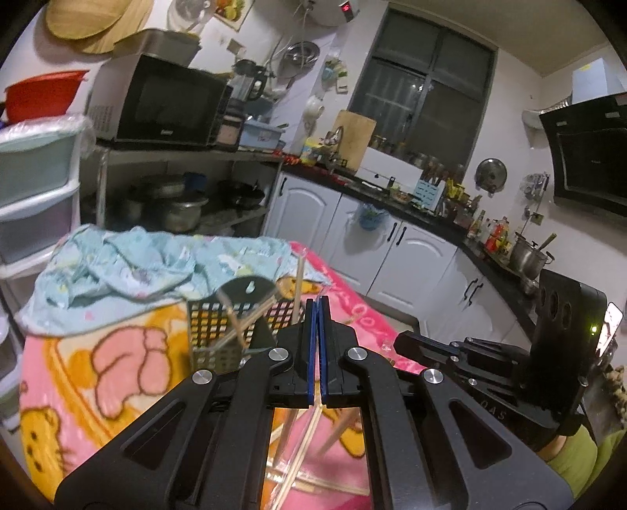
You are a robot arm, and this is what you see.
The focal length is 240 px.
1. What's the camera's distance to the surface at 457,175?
166.9 centimeters.
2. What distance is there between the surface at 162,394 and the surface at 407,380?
Best guess: 33.5 centimeters.
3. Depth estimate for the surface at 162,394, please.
Looks like 24.2 centimeters.
